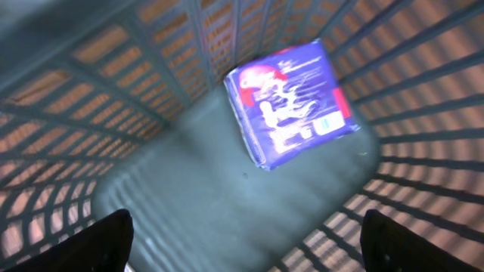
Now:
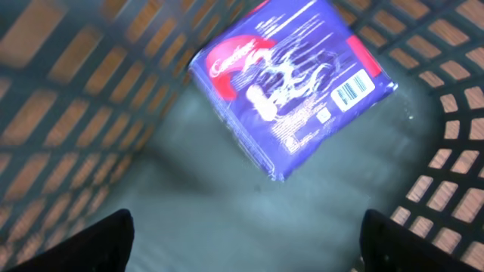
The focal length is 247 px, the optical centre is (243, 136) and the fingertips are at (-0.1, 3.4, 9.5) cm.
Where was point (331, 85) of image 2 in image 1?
[317, 115]
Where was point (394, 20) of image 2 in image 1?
[365, 86]
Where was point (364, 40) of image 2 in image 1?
[345, 93]
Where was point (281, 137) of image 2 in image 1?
[275, 140]
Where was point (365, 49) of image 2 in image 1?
[344, 99]
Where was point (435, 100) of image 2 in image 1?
[380, 146]
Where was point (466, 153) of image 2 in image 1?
[391, 184]
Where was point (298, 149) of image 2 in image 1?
[284, 151]
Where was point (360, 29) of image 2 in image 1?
[343, 85]
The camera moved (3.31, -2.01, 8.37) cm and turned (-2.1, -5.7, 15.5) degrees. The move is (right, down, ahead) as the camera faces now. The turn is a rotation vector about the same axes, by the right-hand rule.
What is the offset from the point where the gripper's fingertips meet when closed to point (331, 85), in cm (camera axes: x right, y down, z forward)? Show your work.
Match in image 1: (317, 115)
Lens distortion: small
Without the rotation = (317, 115) rotated by (2.1, 5.7, -15.5) degrees = (335, 82)
Parallax in x = 335 - 331 = 4 px, too small to triangulate
Depth: about 19.0 cm
Right of the camera: about 6.9 cm
Down from the camera: about -4.0 cm
Offset = (right, down, depth) - fingertips = (6.9, -4.0, 19.0) - (-0.1, 3.4, 9.5) = (7.0, -7.4, 9.5) cm
If I closed now, would that point be between the fingertips? no
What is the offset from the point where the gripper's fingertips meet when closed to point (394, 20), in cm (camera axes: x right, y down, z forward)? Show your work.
Match in image 1: (365, 86)
Lens distortion: small
Without the rotation = (365, 86) rotated by (2.1, 5.7, -15.5) degrees = (378, 37)
Parallax in y = 37 - 20 = 17 px
Pixels from centre = 37 - 136 = -99 px
Depth = (focal length * move down - pixels from centre * move ahead) / parallax = (247 * (-2.01) - (-99) * 8.37) / 17 = (-496.47 - (-828.63)) / 17 = 332.16 / 17 = 19.5 cm
Right of the camera: about 12.1 cm
Down from the camera: about -9.4 cm
Offset = (right, down, depth) - fingertips = (12.1, -9.4, 19.5) - (-0.1, 3.4, 9.5) = (12.2, -12.8, 10.0) cm
If I closed now, would that point be between the fingertips? no
